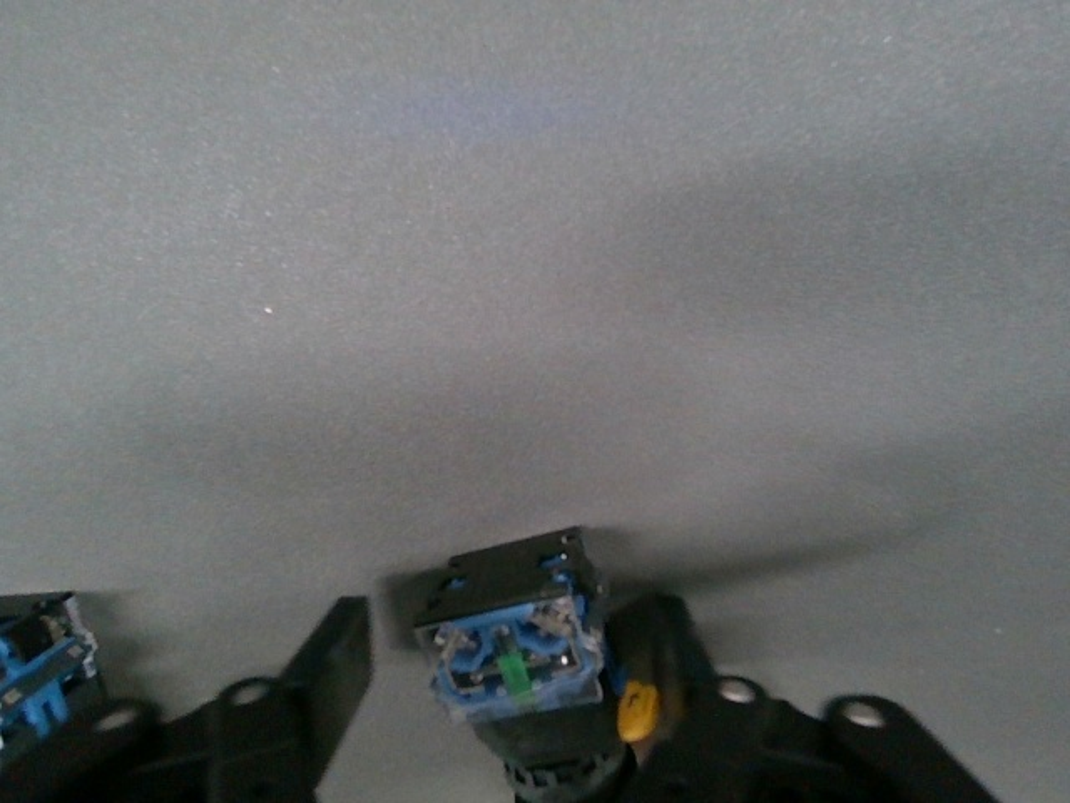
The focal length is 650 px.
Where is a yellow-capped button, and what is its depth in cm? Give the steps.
Location: (641, 703)
Edges: (635, 741), (642, 683)
Size in pixels = √((642 − 635)² + (741 − 683)²) = 58 px
Actual size ≈ 1.2 cm
Distance from the camera = focal length × actual size / size in pixels = 650 × 1.2 / 58 = 13.4 cm
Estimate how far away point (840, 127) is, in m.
0.121
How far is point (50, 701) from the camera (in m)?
0.158
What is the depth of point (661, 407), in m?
0.140
